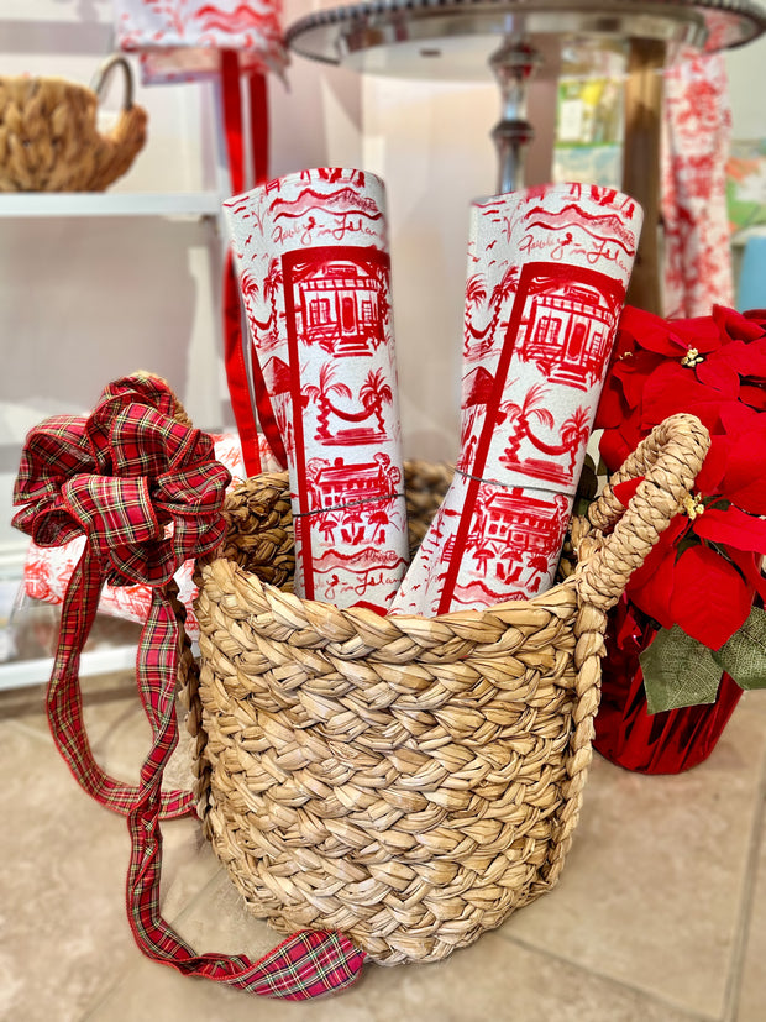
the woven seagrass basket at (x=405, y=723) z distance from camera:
737 millimetres
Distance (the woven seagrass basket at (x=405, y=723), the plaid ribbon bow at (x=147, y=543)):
234 millimetres
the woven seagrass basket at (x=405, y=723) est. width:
381 millimetres
